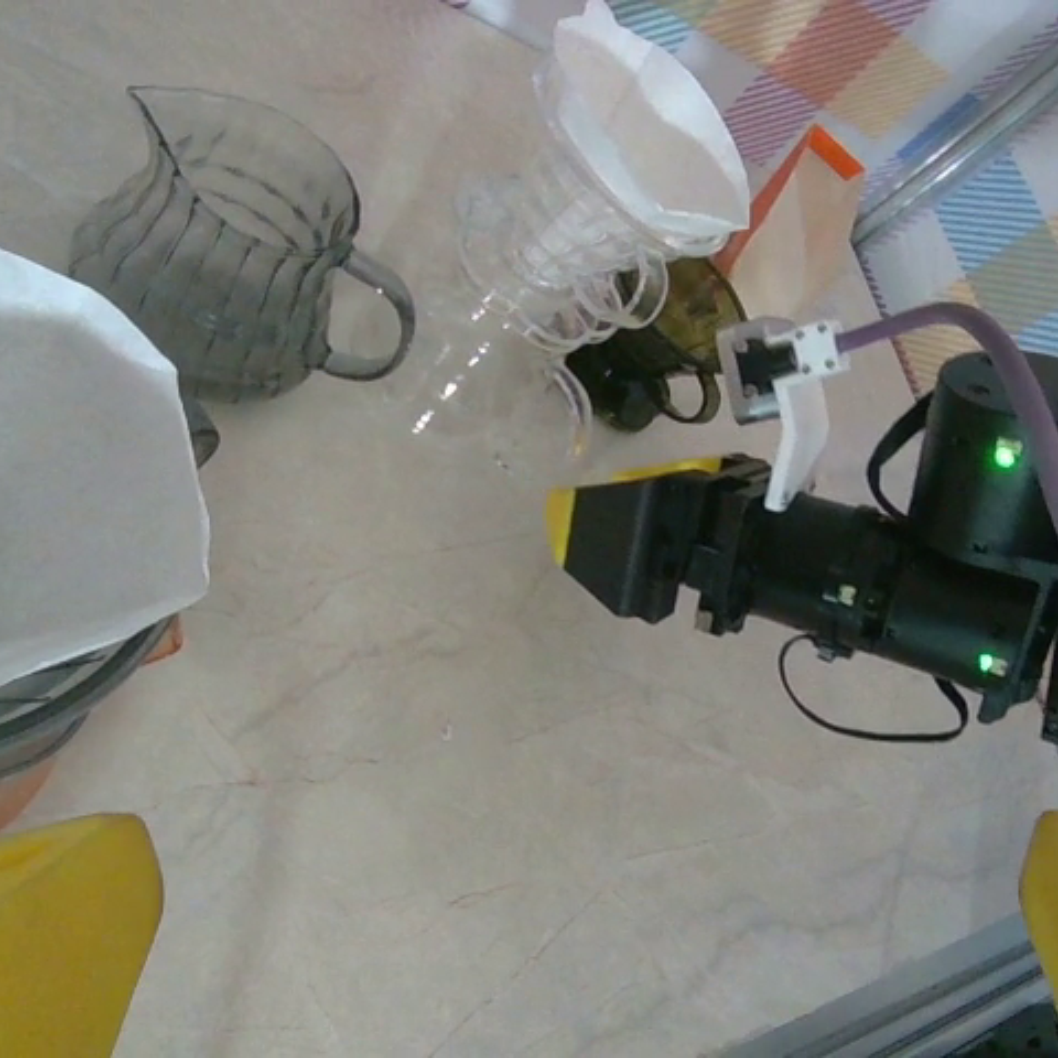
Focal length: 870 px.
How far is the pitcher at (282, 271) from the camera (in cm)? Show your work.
True size ≈ 13.2 cm
Endpoints: (100, 203), (414, 321)
Size in the image = sqrt((414 - 100)^2 + (321 - 203)^2) = 335 px
Depth = focal length * true size / size in the image = 870 * 13.2 / 335 = 34.3 cm
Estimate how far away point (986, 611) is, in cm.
30.8
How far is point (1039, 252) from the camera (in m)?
0.835
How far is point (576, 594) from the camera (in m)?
0.469
